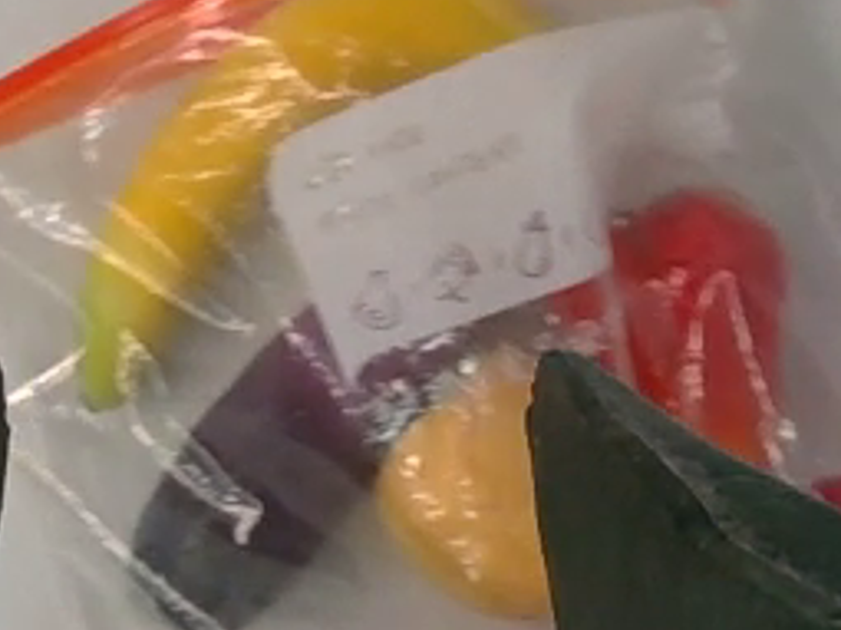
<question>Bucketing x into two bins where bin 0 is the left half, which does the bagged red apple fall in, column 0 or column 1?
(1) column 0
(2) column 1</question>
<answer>(2) column 1</answer>
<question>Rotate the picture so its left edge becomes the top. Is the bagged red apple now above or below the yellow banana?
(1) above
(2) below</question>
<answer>(2) below</answer>
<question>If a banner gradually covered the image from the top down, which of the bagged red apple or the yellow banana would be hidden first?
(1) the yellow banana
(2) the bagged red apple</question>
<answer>(1) the yellow banana</answer>
